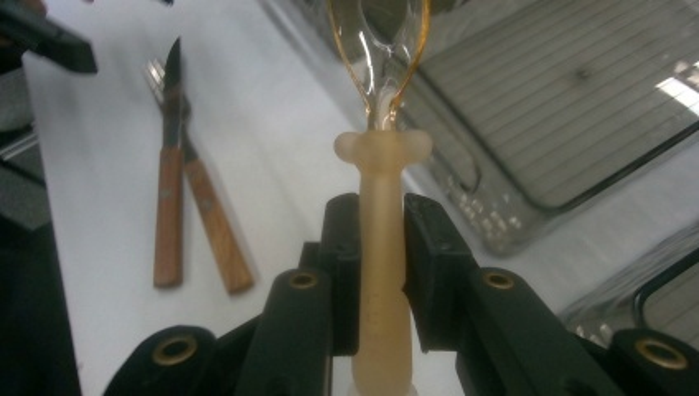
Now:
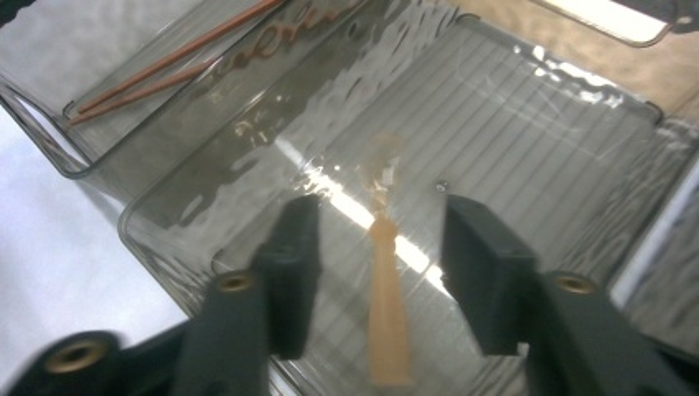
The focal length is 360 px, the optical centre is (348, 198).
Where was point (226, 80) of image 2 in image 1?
out of view
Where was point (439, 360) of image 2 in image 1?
[550, 194]
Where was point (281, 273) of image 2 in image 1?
on the gripper
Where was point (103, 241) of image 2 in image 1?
[287, 62]
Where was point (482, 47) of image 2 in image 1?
out of view
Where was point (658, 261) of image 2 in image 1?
out of view
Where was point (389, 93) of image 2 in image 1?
out of view
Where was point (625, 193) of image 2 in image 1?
out of view
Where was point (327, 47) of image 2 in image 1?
out of view
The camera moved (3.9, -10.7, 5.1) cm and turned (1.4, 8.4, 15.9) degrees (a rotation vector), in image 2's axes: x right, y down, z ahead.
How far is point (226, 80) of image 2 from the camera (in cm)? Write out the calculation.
Match in image 1: out of view, so can't triangulate
Depth by eye ≈ 17.9 cm
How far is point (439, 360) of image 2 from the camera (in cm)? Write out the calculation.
Match in image 1: (550, 194)
Lens distortion: small
Corrected for the turn = (550, 194) rotated by (-1.4, -8.4, -15.9) degrees = (479, 158)
Disparity in y = 158 - 360 = -202 px
Pixels from centre = 158 - 198 = -40 px
Depth = (focal length · move down - pixels from centre · move ahead) / disparity = (360 · (-10.7) - (-40) · 5.1) / (-202) = (-3852 - (-204)) / (-202) = -3648 / (-202) = 18.1 cm
